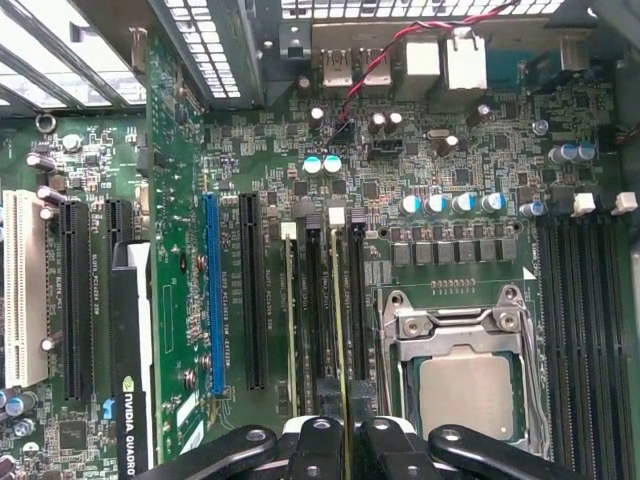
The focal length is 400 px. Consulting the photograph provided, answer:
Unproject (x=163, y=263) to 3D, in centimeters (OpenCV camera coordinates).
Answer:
(-4.8, 0.6, 12.4)

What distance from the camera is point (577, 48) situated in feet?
0.57

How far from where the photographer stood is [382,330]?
0.608ft

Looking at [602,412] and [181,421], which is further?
[602,412]

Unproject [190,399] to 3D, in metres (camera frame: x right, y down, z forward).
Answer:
(-0.046, 0.056, 0.143)

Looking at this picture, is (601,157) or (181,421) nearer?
(181,421)

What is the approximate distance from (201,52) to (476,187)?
0.14m

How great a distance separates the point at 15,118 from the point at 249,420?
18.2 centimetres

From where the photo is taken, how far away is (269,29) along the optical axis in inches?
6.28

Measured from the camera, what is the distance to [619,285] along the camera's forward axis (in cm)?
19.5

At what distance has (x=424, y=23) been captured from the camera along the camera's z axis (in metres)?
0.16

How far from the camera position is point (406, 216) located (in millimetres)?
192

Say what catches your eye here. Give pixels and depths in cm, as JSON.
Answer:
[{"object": "CPU socket", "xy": [467, 385], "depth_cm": 18.3}]

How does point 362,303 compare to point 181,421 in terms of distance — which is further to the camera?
point 362,303

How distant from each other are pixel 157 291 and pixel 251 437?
5.0cm

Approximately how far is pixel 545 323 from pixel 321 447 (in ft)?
0.47

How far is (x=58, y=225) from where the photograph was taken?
0.18m

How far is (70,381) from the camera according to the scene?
176 millimetres
